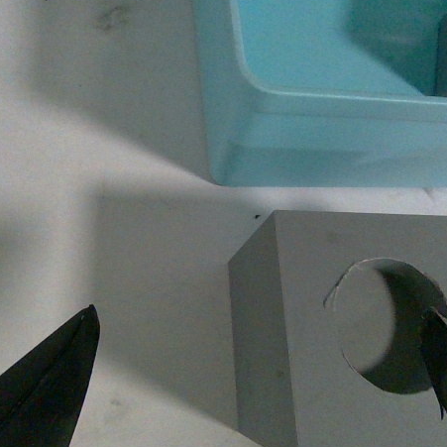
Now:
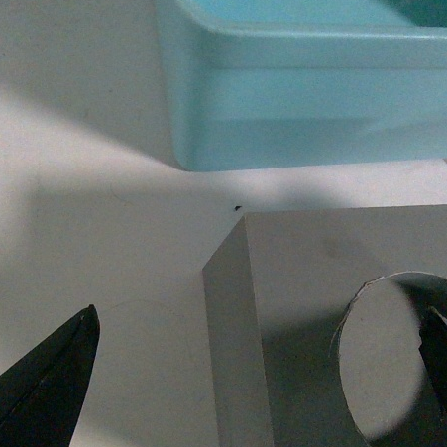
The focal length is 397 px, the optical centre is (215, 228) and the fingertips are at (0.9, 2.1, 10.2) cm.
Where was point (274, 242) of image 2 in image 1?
[294, 231]
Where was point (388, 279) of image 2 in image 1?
[370, 261]
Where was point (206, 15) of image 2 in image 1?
[259, 80]
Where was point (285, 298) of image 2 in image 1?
[300, 268]
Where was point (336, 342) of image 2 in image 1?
[332, 302]
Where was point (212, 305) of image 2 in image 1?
[236, 284]
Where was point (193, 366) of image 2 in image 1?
[218, 335]
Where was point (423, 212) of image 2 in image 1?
[398, 219]
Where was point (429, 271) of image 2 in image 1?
[399, 258]
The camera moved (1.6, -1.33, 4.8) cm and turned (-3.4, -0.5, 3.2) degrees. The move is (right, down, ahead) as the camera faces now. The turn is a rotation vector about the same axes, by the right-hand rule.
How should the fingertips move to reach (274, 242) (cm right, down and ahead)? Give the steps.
In image 1: (294, 231)
Lens distortion: small
Corrected for the turn = (294, 231) rotated by (3.4, 0.5, -3.2) degrees = (297, 203)
Shift in y = 203 - 242 = -39 px
Pixels from centre = 203 - 228 = -25 px
Depth = (focal length × move down - pixels from centre × move ahead) / shift = (397 × (-1.33) - (-25) × 4.8) / (-39) = (-528.01 - (-120)) / (-39) = -408.01 / (-39) = 10.5 cm
Right of the camera = (x - centre x) × depth / focal length = (274 - 215) × 10.5 / 397 = 1.6 cm
Down from the camera = (y - centre y) × depth / focal length = (242 - 228) × 10.5 / 397 = 0.4 cm
Offset = (right, down, depth) - fingertips = (1.6, 0.4, 10.5) - (0.9, 2.1, 10.2) = (0.7, -1.7, 0.3) cm
Between the fingers? maybe
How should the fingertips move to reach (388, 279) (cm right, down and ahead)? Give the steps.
In image 1: (370, 261)
Lens distortion: small
Corrected for the turn = (370, 261) rotated by (3.4, 0.5, -3.2) degrees = (375, 229)
Shift in y = 229 - 279 = -50 px
Pixels from centre = 229 - 228 = 1 px
Depth = (focal length × move down - pixels from centre × move ahead) / shift = (397 × (-1.33) - 1 × 4.8) / (-50) = (-528.01 - 4.8) / (-50) = -532.81 / (-50) = 10.7 cm
Right of the camera = (x - centre x) × depth / focal length = (388 - 215) × 10.7 / 397 = 4.7 cm
Down from the camera = (y - centre y) × depth / focal length = (279 - 228) × 10.7 / 397 = 1.4 cm
Offset = (right, down, depth) - fingertips = (4.7, 1.4, 10.7) - (0.9, 2.1, 10.2) = (3.8, -0.7, 0.5) cm
Between the fingers? maybe
